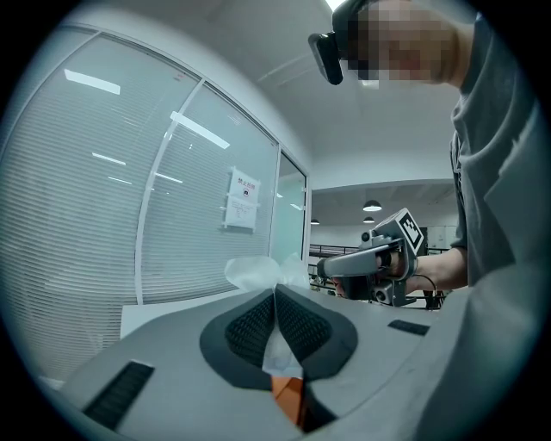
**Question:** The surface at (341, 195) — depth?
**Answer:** about 469 centimetres

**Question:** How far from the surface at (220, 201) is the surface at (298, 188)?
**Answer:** about 142 centimetres

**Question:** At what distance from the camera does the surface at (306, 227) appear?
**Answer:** about 213 centimetres

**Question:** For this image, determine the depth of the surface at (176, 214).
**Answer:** about 66 centimetres

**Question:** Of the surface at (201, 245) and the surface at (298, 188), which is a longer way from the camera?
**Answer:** the surface at (298, 188)

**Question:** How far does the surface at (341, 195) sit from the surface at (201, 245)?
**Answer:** about 510 centimetres

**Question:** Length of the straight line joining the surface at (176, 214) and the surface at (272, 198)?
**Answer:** about 94 centimetres

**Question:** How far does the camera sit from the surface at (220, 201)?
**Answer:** about 90 centimetres

